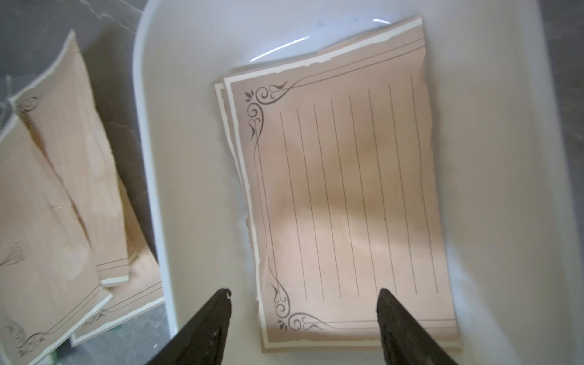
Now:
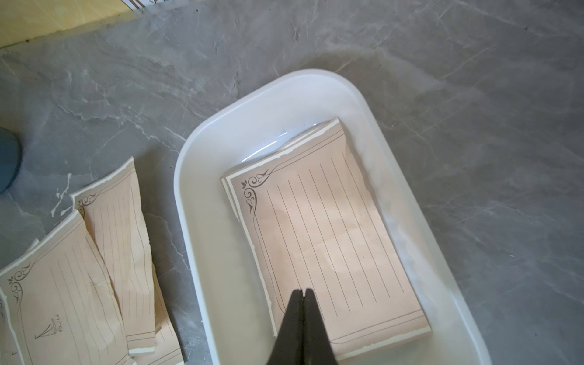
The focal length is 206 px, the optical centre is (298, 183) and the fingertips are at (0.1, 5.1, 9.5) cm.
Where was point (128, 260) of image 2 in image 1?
[87, 176]
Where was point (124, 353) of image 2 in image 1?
[96, 284]
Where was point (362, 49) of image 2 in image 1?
out of view
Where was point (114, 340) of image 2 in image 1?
[84, 270]
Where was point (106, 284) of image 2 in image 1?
[67, 208]
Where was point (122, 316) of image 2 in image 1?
[90, 243]
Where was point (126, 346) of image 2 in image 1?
[97, 277]
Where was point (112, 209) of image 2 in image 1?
[61, 113]
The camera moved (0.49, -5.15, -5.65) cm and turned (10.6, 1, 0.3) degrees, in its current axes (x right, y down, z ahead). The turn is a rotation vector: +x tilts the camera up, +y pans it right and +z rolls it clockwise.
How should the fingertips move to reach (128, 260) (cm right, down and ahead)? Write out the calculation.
In image 1: (87, 176)
Lens distortion: small
With the camera's turn undone = (87, 176) rotated by (-10.6, -1, -0.3) degrees = (77, 216)
Shift in x = 77 − 128 = -51 px
Pixels from centre = 77 − 298 = -221 px
Depth = (focal length × move right − pixels from centre × move ahead) / shift = (206 × 0.49 − (-221) × (-5.65)) / (-51) = (100.94 − 1248.65) / (-51) = -1147.71 / (-51) = 22.5 cm
Right of the camera ≈ -18.7 cm
Down from the camera ≈ 7.9 cm
Offset = (right, down, depth) − fingertips = (-18.7, 7.9, 22.5) − (0.1, 5.1, 9.5) = (-18.8, 2.8, 13.0) cm
Between the fingers? no
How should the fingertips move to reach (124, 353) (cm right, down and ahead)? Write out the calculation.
In image 1: (96, 284)
Lens distortion: small
With the camera's turn undone = (96, 284) rotated by (-10.6, -1, -0.3) degrees = (64, 341)
Shift in x = 64 − 124 = -60 px
Pixels from centre = 64 − 298 = -234 px
Depth = (focal length × move right − pixels from centre × move ahead) / shift = (206 × 0.49 − (-234) × (-5.65)) / (-60) = (100.94 − 1322.1) / (-60) = -1221.16 / (-60) = 20.4 cm
Right of the camera ≈ -17.4 cm
Down from the camera ≈ 15.8 cm
Offset = (right, down, depth) − fingertips = (-17.4, 15.8, 20.4) − (0.1, 5.1, 9.5) = (-17.5, 10.7, 10.9) cm
Between the fingers? no
